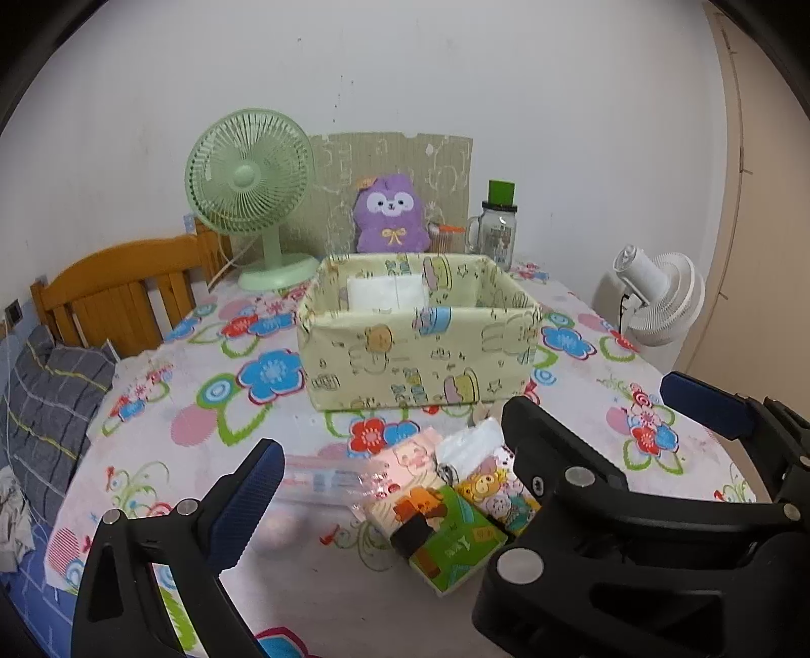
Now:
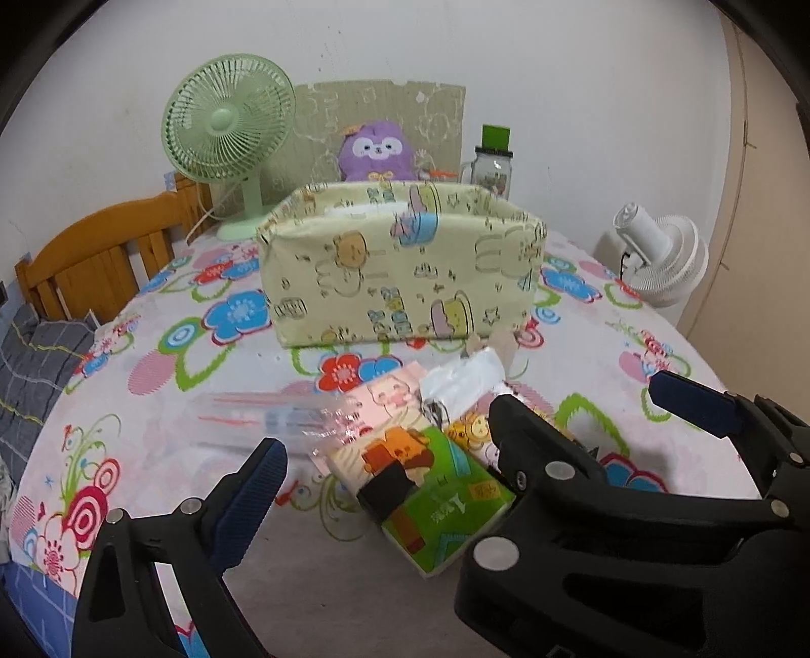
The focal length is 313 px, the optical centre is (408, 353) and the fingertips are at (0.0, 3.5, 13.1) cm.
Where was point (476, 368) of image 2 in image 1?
[480, 435]
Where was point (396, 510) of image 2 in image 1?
[419, 548]
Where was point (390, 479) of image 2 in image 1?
[414, 526]
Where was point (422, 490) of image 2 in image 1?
[438, 533]
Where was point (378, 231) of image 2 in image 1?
[402, 324]
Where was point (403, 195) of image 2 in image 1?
[418, 267]
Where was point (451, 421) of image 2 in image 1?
[460, 480]
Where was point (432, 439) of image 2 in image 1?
[446, 495]
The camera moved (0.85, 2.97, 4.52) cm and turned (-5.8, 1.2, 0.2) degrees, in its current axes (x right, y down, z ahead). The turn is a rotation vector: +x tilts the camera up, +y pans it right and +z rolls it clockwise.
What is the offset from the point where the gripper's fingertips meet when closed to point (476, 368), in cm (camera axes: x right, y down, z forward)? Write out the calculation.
Same point in image 1: (480, 435)
Lens distortion: too large to triangulate
Estimated depth ≈ 19.0 cm
Right of the camera = (x − centre x) × depth ÷ focal length = (476 − 408) × 19.0 ÷ 313 = 4.1 cm
Down from the camera = (y − centre y) × depth ÷ focal length = (368 − 353) × 19.0 ÷ 313 = 0.9 cm
From the fingertips = (right, down, depth) − fingertips = (4.1, 0.9, 19.0) − (0.0, 3.5, 13.1) = (4.1, -2.6, 5.9) cm
Would closing now pinch that exact spot? no
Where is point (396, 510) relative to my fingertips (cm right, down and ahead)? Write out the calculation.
Same point in image 1: (419, 548)
Lens distortion: too large to triangulate
Estimated depth ≈ 11.6 cm
Right of the camera ≈ -0.5 cm
Down from the camera ≈ 6.4 cm
From the fingertips = (right, down, depth) − fingertips = (-0.5, 6.4, 11.6) − (0.0, 3.5, 13.1) = (-0.5, 2.9, -1.5) cm
Would closing now pinch that exact spot? no
